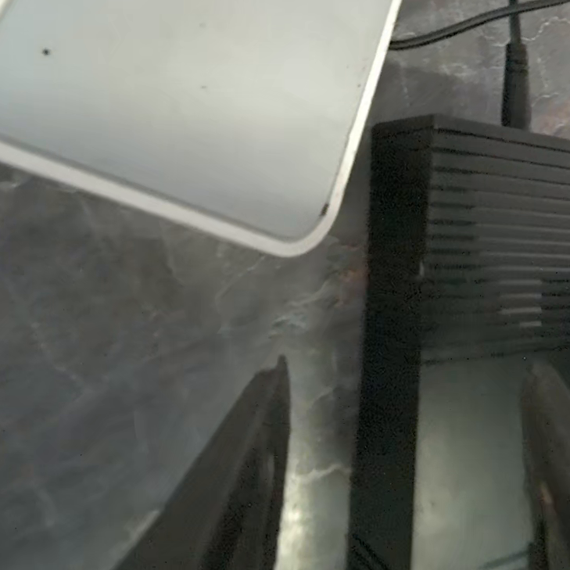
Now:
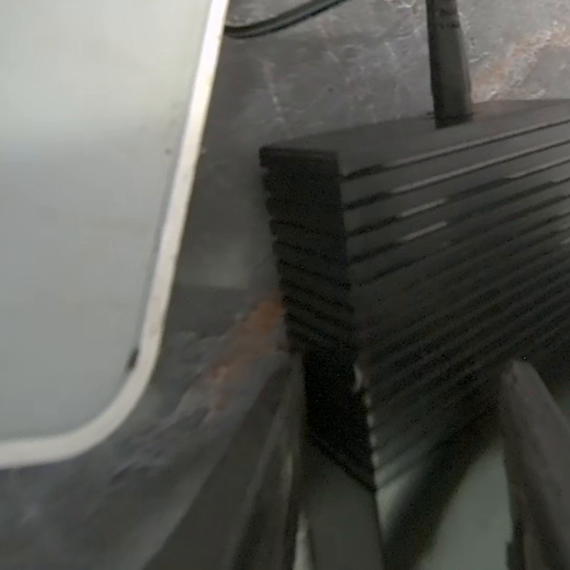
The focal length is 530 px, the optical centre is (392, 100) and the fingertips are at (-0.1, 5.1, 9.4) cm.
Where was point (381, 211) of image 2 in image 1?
[458, 163]
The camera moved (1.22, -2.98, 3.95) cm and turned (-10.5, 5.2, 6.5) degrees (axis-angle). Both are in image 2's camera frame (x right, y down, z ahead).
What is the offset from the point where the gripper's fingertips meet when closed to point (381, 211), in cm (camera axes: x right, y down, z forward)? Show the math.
Match in image 1: (458, 163)
Lens distortion: small
Corrected for the turn = (458, 163) rotated by (10.5, -5.2, -6.5) degrees = (411, 60)
Disparity in y = 60 − 211 = -151 px
Pixels from centre = 60 − 100 = -40 px
Depth = (focal length × move down − pixels from centre × move ahead) ÷ disparity = (530 × (-2.98) − (-40) × 3.95) ÷ (-151) = (-1579.4 − (-158)) ÷ (-151) = -1421.4 ÷ (-151) = 9.4 cm
Right of the camera ≈ -0.2 cm
Down from the camera ≈ 1.8 cm
From the fingertips = (right, down, depth) − fingertips = (-0.2, 1.8, 9.4) − (-0.1, 5.1, 9.4) = (-0.1, -3.3, 0.0) cm
Would the fingertips close on that exact spot? no
